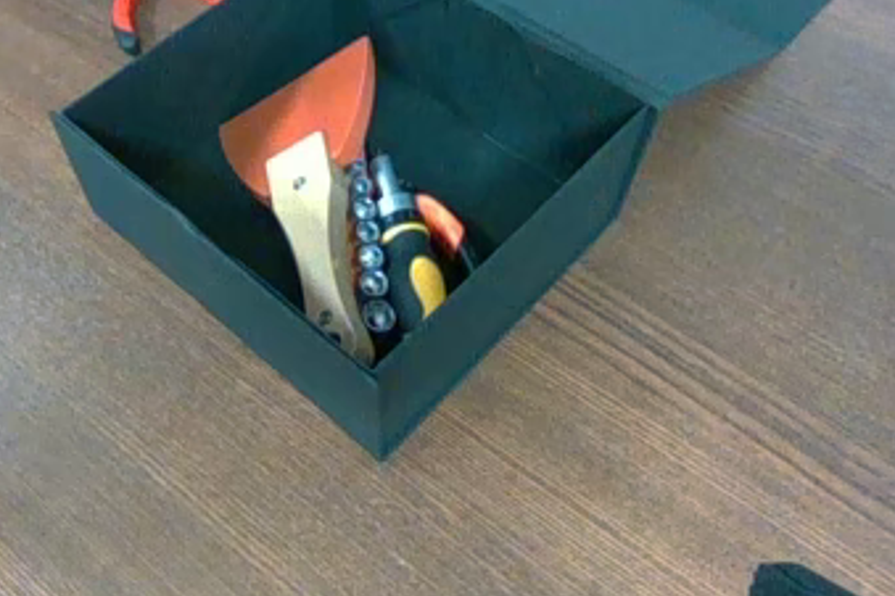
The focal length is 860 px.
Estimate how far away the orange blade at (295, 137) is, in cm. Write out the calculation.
Physical size ≈ 8.3 cm
Opposite edges: (237, 175), (373, 89)
Size in pixels = √((373 − 237)² + (175 − 89)²) = 161 px
Depth = focal length × physical size / size in pixels = 860 × 8.3 / 161 = 44.3 cm
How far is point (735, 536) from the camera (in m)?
0.352
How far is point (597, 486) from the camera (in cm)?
36.6
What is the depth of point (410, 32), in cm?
45.7
